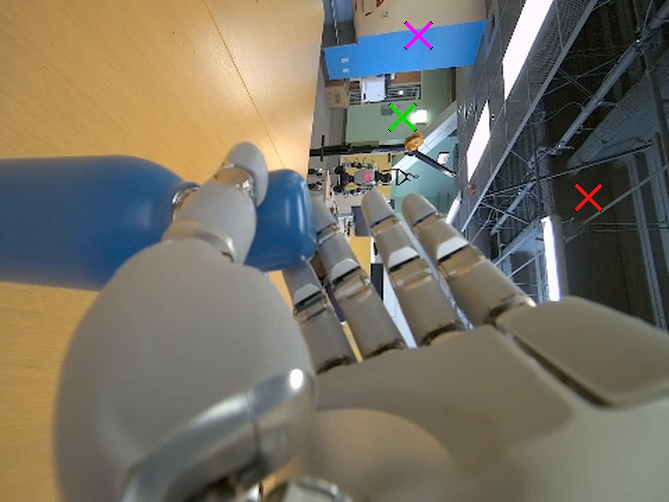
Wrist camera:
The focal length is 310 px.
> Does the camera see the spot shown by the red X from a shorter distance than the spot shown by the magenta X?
yes
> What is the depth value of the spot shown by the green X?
~18.6ft
